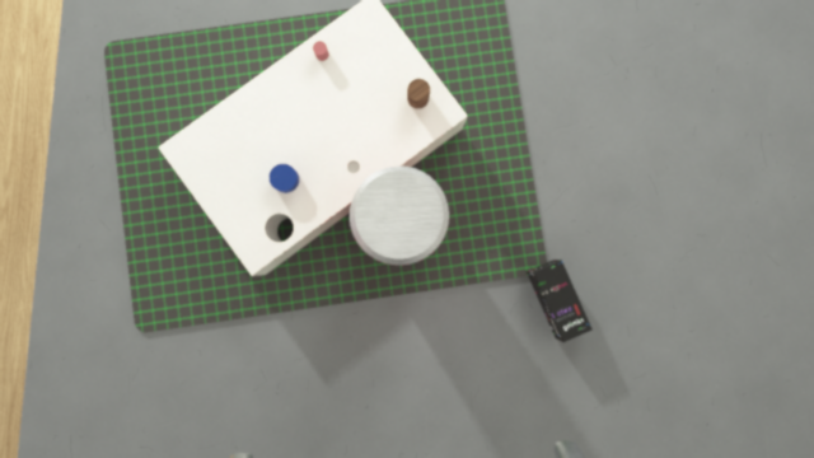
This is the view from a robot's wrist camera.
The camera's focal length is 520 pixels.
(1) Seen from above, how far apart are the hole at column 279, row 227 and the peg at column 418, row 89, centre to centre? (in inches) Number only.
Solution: 6.1
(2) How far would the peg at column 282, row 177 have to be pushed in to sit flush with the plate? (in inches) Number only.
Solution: 0.5
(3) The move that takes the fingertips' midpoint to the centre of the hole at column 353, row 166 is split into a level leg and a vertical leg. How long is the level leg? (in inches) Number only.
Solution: 5.4
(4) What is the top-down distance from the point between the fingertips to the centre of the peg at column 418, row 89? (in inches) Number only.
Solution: 7.4
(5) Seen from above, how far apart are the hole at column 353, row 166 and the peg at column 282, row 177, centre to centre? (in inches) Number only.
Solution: 2.2
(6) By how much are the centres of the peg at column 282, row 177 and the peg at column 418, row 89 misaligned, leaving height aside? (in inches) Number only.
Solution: 5.0
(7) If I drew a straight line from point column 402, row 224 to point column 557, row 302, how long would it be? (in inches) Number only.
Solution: 6.8
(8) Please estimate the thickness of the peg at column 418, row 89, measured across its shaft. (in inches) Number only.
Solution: 0.7
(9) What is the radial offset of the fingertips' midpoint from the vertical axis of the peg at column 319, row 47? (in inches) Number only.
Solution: 9.2
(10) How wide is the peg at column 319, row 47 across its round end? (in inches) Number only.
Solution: 0.5
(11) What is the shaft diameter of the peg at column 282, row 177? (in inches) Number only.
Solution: 0.9
